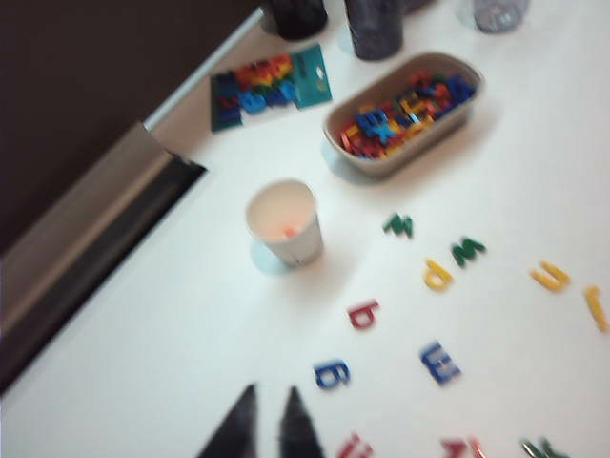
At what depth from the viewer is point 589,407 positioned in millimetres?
354

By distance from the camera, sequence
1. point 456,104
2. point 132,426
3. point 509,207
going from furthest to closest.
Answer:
point 456,104, point 509,207, point 132,426

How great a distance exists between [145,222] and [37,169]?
138 mm

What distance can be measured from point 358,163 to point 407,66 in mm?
155

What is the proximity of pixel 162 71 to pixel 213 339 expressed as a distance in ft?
1.279

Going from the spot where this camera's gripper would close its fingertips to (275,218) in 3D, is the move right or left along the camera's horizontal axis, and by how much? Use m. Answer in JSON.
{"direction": "left", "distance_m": 0.030}

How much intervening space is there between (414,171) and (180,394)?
1.149 ft

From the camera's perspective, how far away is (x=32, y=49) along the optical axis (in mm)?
467

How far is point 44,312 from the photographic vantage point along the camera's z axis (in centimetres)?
52.1

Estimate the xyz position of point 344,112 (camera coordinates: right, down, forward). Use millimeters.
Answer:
(39, -145, 530)

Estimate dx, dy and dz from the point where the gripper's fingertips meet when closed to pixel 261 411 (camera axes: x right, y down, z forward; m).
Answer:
(-0.039, 0.133, 0.313)

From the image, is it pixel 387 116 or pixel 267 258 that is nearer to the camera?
pixel 267 258

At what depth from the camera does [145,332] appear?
0.477m

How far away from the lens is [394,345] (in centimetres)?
41.2

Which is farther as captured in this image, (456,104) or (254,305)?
(456,104)

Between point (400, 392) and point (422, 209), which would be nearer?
point (400, 392)

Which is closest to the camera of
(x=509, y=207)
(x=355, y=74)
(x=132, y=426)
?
(x=132, y=426)

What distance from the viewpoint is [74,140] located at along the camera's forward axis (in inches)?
21.72

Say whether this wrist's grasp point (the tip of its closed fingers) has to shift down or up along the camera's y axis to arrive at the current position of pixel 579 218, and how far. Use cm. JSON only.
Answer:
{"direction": "up", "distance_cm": 4.9}

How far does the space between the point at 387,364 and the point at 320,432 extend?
8.5cm

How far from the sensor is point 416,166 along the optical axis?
1.678 ft

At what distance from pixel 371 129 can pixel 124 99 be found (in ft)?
1.097

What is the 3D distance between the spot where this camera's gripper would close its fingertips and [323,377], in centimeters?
33.2

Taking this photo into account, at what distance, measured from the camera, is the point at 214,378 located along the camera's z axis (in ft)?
1.423

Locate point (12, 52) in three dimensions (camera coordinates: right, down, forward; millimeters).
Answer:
(-315, -186, 453)

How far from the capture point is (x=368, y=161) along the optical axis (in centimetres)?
46.8

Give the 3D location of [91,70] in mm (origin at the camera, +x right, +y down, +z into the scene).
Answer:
(-271, -195, 530)
